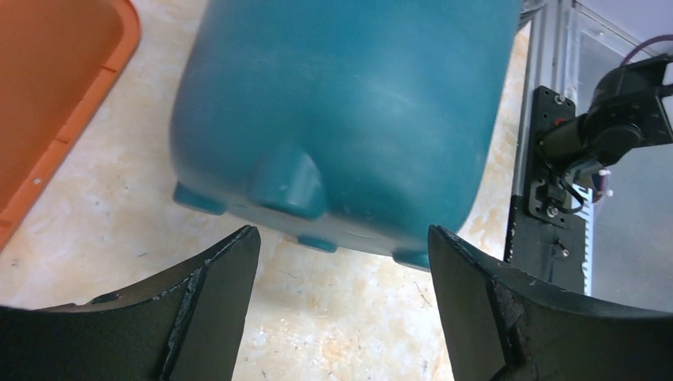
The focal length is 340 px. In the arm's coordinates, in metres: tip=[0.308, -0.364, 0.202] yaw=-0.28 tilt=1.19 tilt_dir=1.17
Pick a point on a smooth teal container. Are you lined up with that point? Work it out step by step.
Smooth teal container: at (337, 102)
Where the gripper would land if it went straight down: (284, 268)
Offset right in the image ≈ -0.009 m (as if seen from straight overhead; perspective puts the point's pixel right of the landing spot)
Offset up in the image ≈ 0.050 m
Image right, in the arm's axes = (cos(yaw), sin(yaw)) = (cos(-0.28), sin(-0.28)) = (0.961, -0.276)
Image up, in the arm's axes = (-sin(yaw), cos(yaw)) = (0.276, 0.961)
Move = offset right × image right + offset up × image up = -0.009 × (0.961, -0.276) + 0.050 × (0.276, 0.961) = (0.005, 0.051) m
New position = tip + move = (0.308, -0.364) + (0.005, 0.051) = (0.313, -0.313) m
Distance to move = √(0.005² + 0.051²) = 0.051 m
Lined up (within 0.02 m)? 0.051 ≥ 0.02, so no
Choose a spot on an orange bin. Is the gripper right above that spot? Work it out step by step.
Orange bin: at (68, 40)
Where the gripper would land if it went straight down: (284, 268)
Offset right in the image ≈ -0.184 m
Offset up in the image ≈ 0.162 m
Image right, in the arm's axes = (cos(yaw), sin(yaw)) = (cos(-0.28), sin(-0.28)) = (0.961, -0.276)
Image up, in the arm's axes = (-sin(yaw), cos(yaw)) = (0.276, 0.961)
Move = offset right × image right + offset up × image up = -0.184 × (0.961, -0.276) + 0.162 × (0.276, 0.961) = (-0.132, 0.206) m
New position = tip + move = (0.308, -0.364) + (-0.132, 0.206) = (0.176, -0.158) m
Distance to move = √((-0.132)² + 0.206²) = 0.245 m
Lined up (within 0.02 m)? 0.245 ≥ 0.02, so no
